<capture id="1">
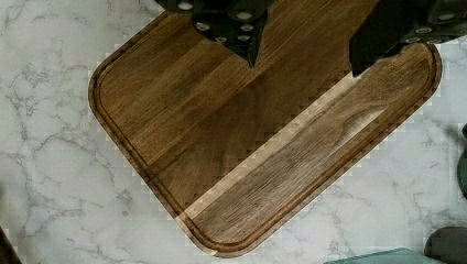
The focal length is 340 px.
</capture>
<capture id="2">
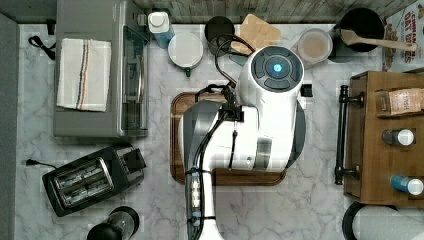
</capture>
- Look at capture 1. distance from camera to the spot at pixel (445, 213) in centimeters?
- 41.6 cm
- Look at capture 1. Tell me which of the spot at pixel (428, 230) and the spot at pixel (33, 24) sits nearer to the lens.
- the spot at pixel (428, 230)
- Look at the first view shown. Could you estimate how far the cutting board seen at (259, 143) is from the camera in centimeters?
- 42.9 cm
